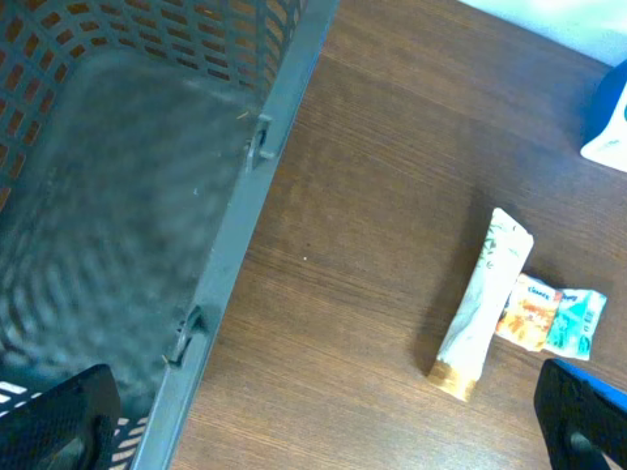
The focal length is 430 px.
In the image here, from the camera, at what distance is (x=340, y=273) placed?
1.619 ft

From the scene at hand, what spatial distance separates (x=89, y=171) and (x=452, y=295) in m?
0.442

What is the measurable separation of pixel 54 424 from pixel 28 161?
496 millimetres

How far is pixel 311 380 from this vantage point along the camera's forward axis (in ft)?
1.556

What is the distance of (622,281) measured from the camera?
51.2 centimetres

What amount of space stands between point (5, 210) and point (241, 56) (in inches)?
11.97

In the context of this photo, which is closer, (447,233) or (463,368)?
(463,368)

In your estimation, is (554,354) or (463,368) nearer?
(463,368)

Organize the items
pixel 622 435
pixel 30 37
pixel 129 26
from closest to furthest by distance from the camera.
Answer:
pixel 622 435, pixel 30 37, pixel 129 26

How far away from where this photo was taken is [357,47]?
0.536 metres

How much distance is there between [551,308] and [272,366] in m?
0.323

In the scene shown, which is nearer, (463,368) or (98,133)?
(463,368)

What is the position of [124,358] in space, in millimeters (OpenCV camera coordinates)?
(-201, 132, 460)

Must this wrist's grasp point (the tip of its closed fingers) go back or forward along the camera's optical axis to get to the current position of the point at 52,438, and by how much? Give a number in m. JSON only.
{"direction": "back", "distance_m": 0.019}

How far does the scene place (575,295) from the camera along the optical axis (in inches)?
18.52

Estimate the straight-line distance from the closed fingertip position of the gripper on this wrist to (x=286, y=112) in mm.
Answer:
156

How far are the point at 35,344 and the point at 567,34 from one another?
736 millimetres

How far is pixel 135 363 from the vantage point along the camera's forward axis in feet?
1.507

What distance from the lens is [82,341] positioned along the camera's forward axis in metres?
0.461

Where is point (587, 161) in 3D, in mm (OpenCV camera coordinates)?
(355, -96, 532)

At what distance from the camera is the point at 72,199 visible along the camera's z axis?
48.2cm

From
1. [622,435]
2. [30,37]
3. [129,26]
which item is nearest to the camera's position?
[622,435]

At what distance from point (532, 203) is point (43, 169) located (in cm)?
57.8

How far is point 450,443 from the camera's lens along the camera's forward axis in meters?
0.472

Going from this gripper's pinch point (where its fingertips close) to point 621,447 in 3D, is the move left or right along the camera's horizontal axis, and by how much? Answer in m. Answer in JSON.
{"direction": "right", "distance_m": 0.047}

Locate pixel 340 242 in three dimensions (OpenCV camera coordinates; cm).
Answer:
(3.2, 0.8, 49.9)

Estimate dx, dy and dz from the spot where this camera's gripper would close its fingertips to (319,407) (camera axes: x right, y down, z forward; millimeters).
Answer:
(4, 158, 375)
